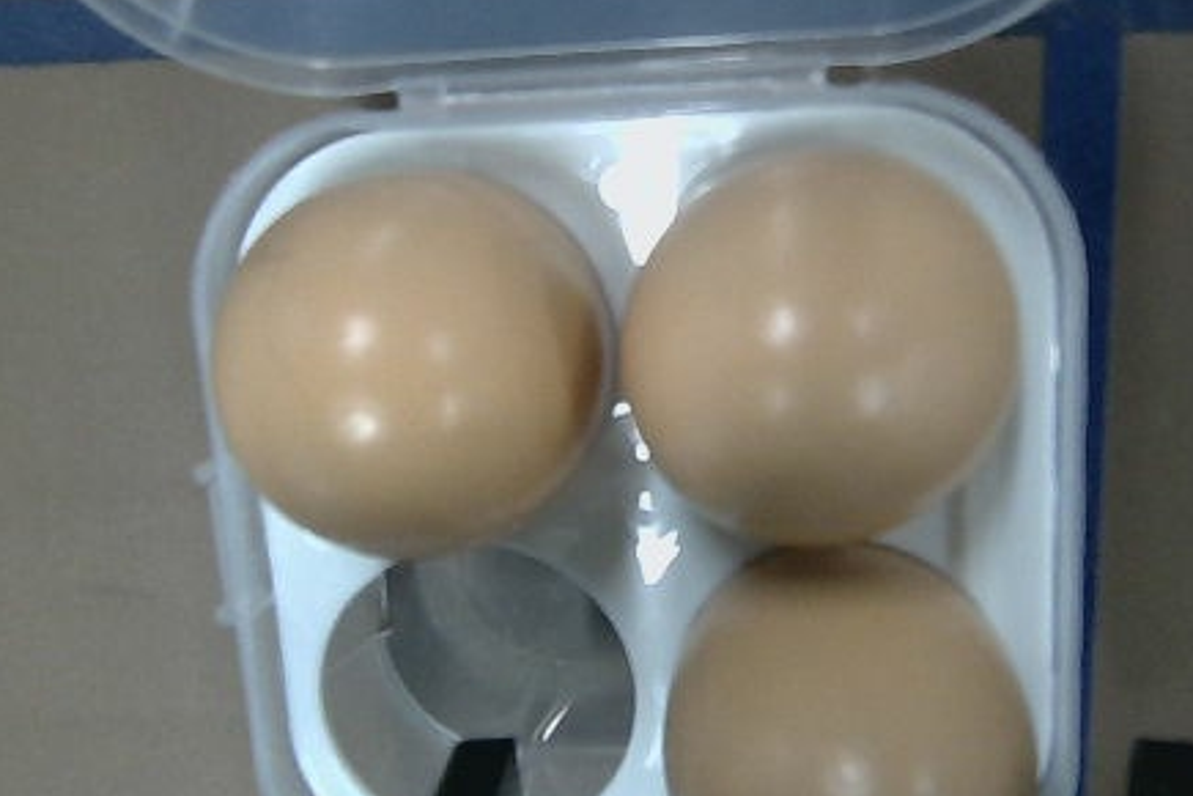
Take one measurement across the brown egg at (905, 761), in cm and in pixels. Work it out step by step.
True size ≈ 4.0 cm
Endpoints: (669, 780), (1033, 752)
Apparent size = √((1033 - 669)² + (780 - 752)²) = 365 px
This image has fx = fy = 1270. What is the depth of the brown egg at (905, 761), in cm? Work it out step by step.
Distance from the camera = focal length · true size / apparent size = 1270 · 4.0 / 365 = 13.9 cm
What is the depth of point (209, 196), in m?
0.184
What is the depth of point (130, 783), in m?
0.206
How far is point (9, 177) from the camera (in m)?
0.187
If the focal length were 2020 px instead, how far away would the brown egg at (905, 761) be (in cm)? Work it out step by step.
Distance from the camera = focal length · true size / apparent size = 2020 · 4.0 / 365 = 22.1 cm
